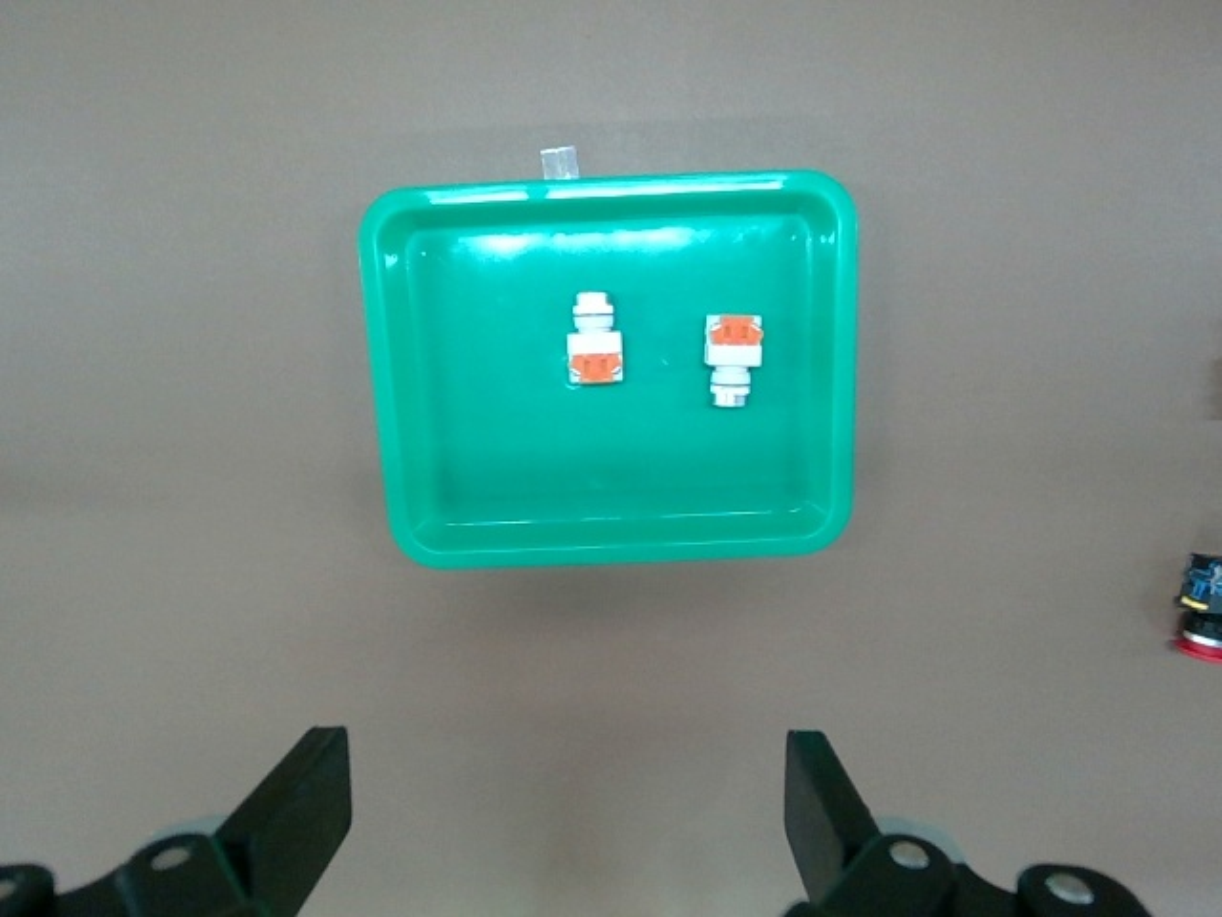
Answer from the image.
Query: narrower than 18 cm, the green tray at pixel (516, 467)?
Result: nope
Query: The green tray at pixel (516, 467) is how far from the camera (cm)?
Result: 55.1
